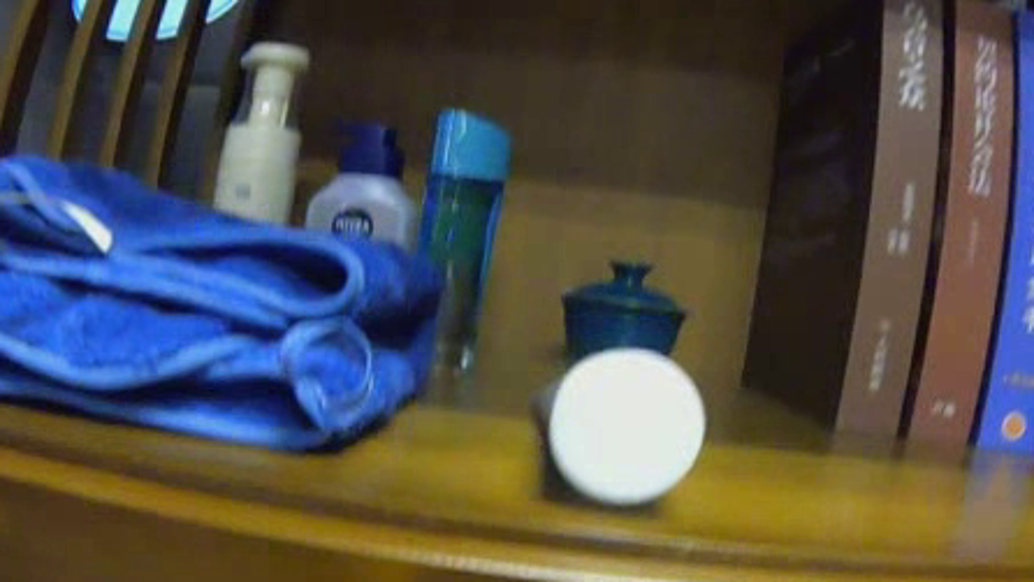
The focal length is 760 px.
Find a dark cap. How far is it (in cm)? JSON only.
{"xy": [369, 147], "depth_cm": 37.1}
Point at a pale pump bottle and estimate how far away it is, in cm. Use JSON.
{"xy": [260, 135], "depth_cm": 34.6}
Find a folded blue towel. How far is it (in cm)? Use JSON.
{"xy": [137, 302], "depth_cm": 17.9}
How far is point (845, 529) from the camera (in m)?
0.180
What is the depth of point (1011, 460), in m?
0.312
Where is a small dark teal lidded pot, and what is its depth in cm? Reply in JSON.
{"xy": [622, 311], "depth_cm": 38.2}
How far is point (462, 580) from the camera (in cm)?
13.9
